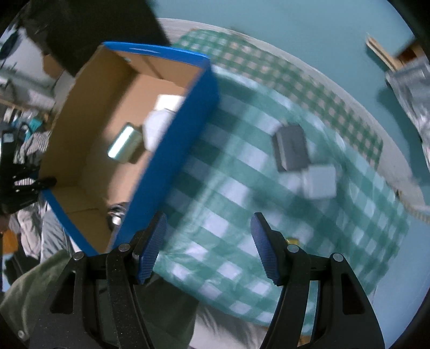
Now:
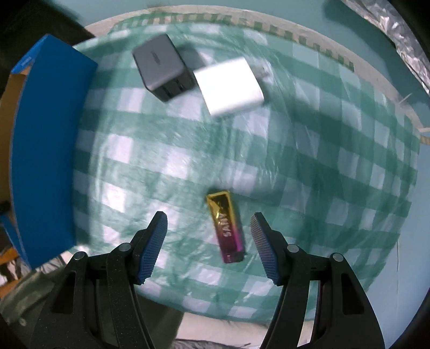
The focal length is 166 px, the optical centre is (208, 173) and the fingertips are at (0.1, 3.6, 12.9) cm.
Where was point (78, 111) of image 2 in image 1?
[194, 138]
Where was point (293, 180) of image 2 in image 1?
[327, 239]
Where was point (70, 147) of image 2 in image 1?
[178, 167]
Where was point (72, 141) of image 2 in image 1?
[181, 162]
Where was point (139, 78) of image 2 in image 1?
[266, 144]
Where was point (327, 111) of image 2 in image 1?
[358, 204]
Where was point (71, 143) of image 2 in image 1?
[179, 164]
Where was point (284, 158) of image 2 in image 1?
[327, 226]
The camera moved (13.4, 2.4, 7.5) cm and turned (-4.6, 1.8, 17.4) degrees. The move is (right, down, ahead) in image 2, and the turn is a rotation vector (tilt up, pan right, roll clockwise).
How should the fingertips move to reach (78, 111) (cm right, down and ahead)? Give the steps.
Same point in image 1: (194, 138)
Lens distortion: too large to triangulate
Estimated depth: about 16.4 cm
Right of the camera: about -18.0 cm
Down from the camera: about -8.6 cm
Offset = (right, down, depth) - fingertips = (-18.0, -8.6, 16.4) - (0.1, 3.6, 12.9) = (-18.1, -12.2, 3.5) cm
Between the fingers? no
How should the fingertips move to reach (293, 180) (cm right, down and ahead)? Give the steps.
Same point in image 1: (327, 239)
Lens distortion: too large to triangulate
Estimated depth: about 14.7 cm
Right of the camera: about 8.3 cm
Down from the camera: about 0.7 cm
Offset = (right, down, depth) - fingertips = (8.3, 0.7, 14.7) - (0.1, 3.6, 12.9) = (8.2, -2.9, 1.8) cm
Between the fingers? no
